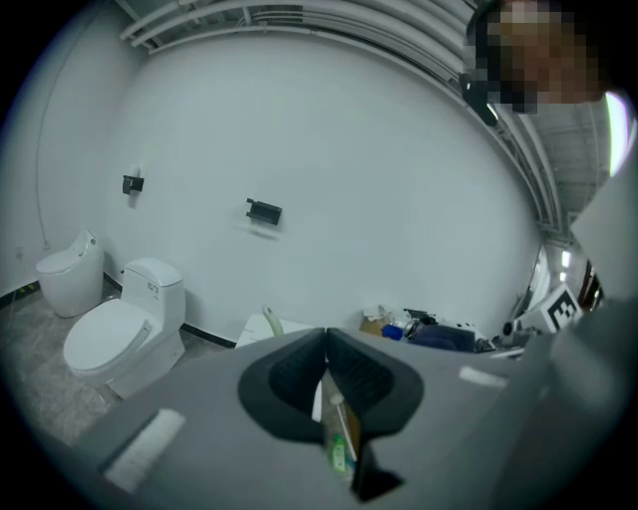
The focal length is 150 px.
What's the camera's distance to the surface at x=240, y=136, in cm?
68.3

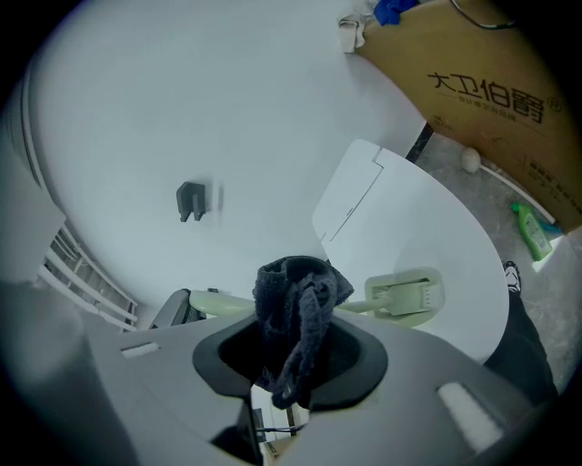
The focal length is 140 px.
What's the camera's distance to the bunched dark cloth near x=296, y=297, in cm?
7.8

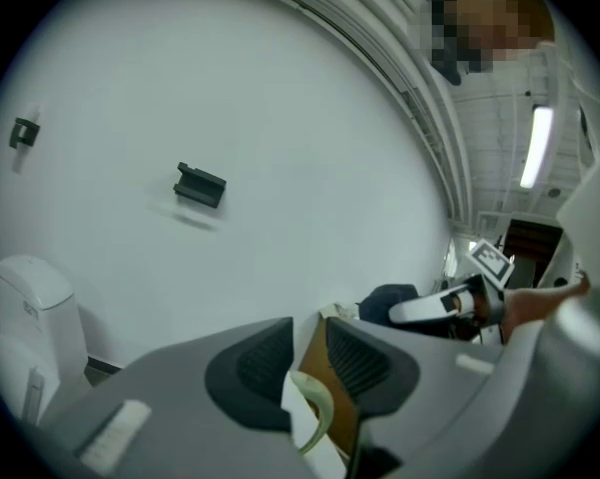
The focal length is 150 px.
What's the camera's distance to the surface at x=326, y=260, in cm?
83.6

